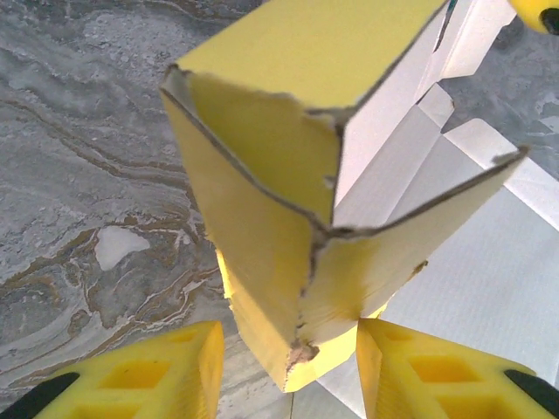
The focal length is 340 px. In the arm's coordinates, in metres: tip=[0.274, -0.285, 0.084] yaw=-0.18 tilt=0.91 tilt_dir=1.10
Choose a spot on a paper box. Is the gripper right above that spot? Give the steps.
Paper box: at (268, 102)
Spot straight below the gripper: (236, 346)
Offset right in the picture ≈ -0.025 m (measured in the arm's xy plane; from this camera angle, the point appears right of the landing spot)
Offset up in the picture ≈ 0.023 m
Picture right, in the arm's axes = (cos(yaw), sin(yaw)) = (cos(-0.18), sin(-0.18)) = (0.984, -0.179)
Picture up, in the arm's axes = (-sin(yaw), cos(yaw)) = (0.179, 0.984)
Move = offset right * picture right + offset up * picture up = -0.025 * (0.984, -0.179) + 0.023 * (0.179, 0.984) = (-0.020, 0.027) m
New position = tip + move = (0.274, -0.285) + (-0.020, 0.027) = (0.254, -0.258) m
Length of the move = sqrt((-0.020)^2 + 0.027^2) = 0.034 m
Lined up (within 0.02 m)? 0.034 >= 0.02, so no
